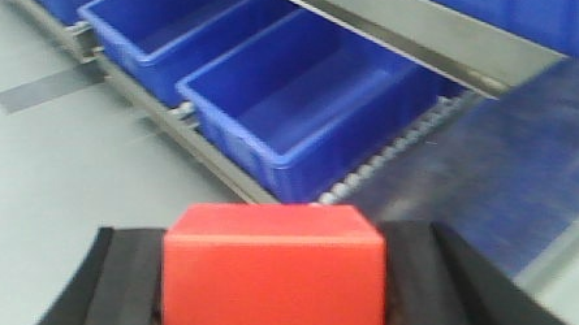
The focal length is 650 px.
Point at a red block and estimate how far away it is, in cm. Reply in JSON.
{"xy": [275, 287], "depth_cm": 9.4}
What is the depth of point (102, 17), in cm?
161.7
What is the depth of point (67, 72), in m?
2.192
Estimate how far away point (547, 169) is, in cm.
52.6
